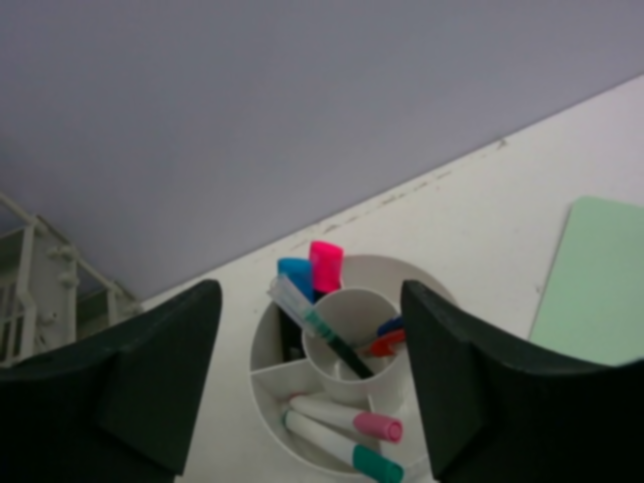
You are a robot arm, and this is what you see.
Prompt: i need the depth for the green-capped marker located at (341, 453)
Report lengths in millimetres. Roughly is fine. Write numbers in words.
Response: Two hundred twenty-five millimetres

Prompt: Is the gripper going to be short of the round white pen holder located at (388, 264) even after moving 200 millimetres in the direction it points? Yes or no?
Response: No

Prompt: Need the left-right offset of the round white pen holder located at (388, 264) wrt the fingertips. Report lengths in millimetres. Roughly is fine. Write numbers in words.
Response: Fifty-three millimetres to the right

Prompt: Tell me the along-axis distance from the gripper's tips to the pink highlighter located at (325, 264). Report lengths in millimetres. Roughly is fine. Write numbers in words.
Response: Eighty-one millimetres

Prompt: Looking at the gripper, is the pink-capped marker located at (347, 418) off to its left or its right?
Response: Right

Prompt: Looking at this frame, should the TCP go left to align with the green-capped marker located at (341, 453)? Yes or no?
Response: No

